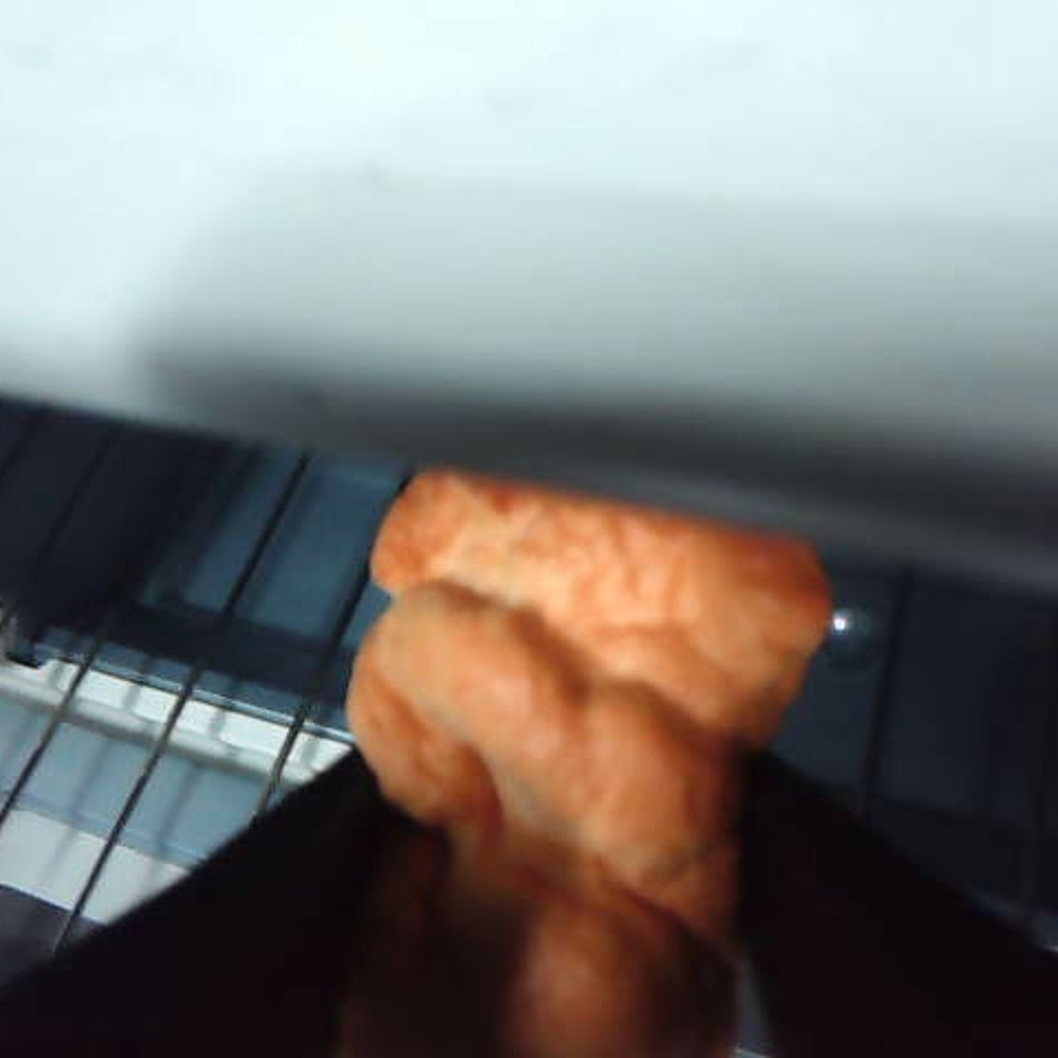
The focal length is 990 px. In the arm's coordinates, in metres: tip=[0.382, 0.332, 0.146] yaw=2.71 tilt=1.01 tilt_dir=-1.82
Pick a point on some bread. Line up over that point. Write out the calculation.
Bread: pixel (587, 664)
Spot straight below the gripper: (556, 764)
Gap right in the image ≈ 0.011 m
Gap up in the image ≈ -0.002 m
Image right, in the arm's axes = (cos(yaw), sin(yaw)) = (cos(2.71), sin(2.71)) = (-0.908, 0.418)
Image up, in the arm's axes = (-sin(yaw), cos(yaw)) = (-0.418, -0.908)
Move = gap right × image right + gap up × image up = 0.011 × (-0.908, 0.418) + (-0.002) × (-0.418, -0.908) = (-0.009, 0.006) m
Goal = tip + move = (0.382, 0.332) + (-0.009, 0.006) = (0.373, 0.338) m
Distance to move = √((-0.009)² + 0.006²) = 0.011 m
Already lined up (within 0.02 m)? 0.011 < 0.02, so yes
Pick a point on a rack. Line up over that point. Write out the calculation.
Rack: pixel (93, 730)
Spot straight below the gripper: (556, 764)
Gap right in the image ≈ -0.123 m
Gap up in the image ≈ 0.043 m
Image right, in the arm's axes = (cos(yaw), sin(yaw)) = (cos(2.71), sin(2.71)) = (-0.908, 0.418)
Image up, in the arm's axes = (-sin(yaw), cos(yaw)) = (-0.418, -0.908)
Move = gap right × image right + gap up × image up = -0.123 × (-0.908, 0.418) + 0.043 × (-0.418, -0.908) = (0.094, -0.090) m
Goal = tip + move = (0.382, 0.332) + (0.094, -0.090) = (0.476, 0.242) m
Distance to move = √(0.094² + (-0.090)²) = 0.130 m
Already lined up (within 0.02 m)? 0.130 ≥ 0.02, so no
